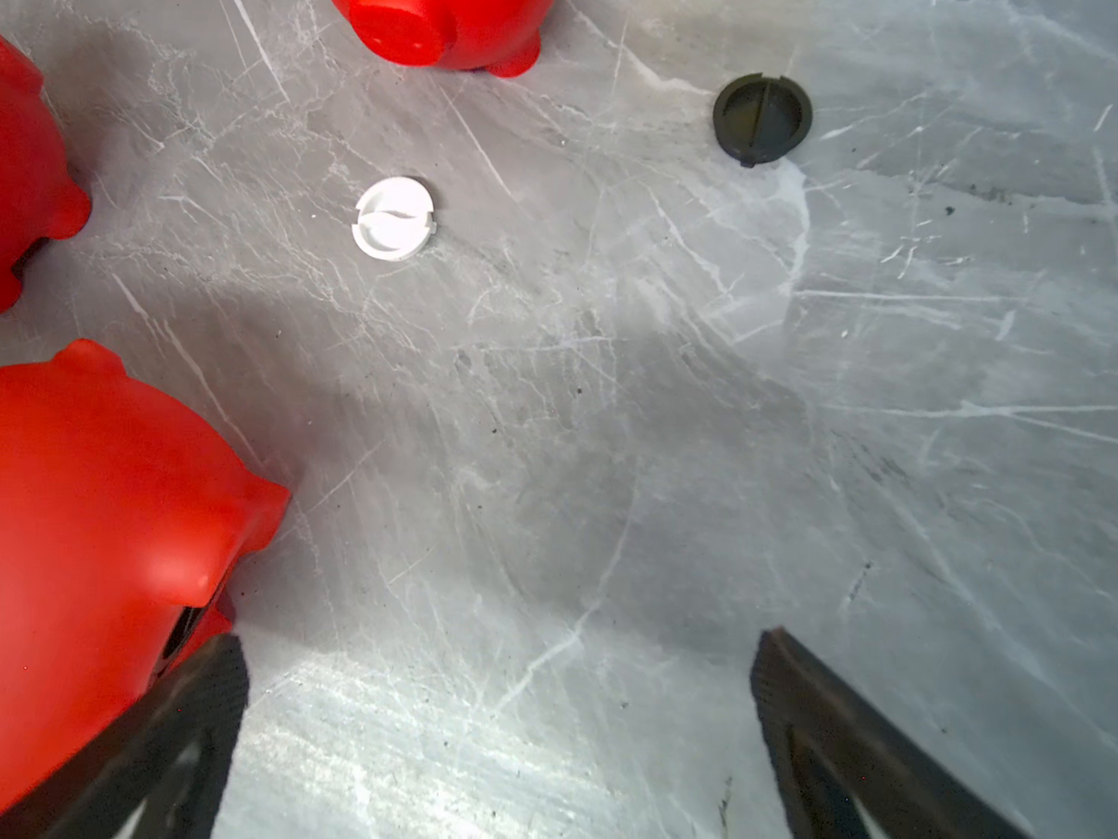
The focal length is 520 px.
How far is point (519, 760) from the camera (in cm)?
16.9
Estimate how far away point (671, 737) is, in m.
0.163
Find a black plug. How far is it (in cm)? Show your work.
Pixel: (761, 118)
Edges: (752, 74), (773, 161)
Apparent span = √((773 − 752)² + (161 − 74)²) = 89 px
Actual span ≈ 3.6 cm
Depth = focal length × actual span / apparent span = 520 × 3.6 / 89 = 21.0 cm
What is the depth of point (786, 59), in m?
0.213
